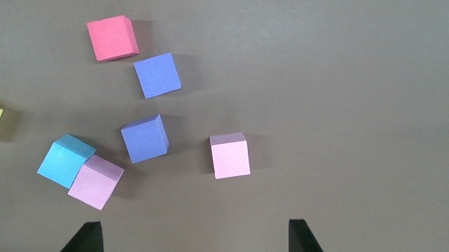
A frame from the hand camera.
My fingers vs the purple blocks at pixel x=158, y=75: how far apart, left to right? 0.080 m to the left
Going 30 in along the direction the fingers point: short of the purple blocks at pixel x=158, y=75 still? No
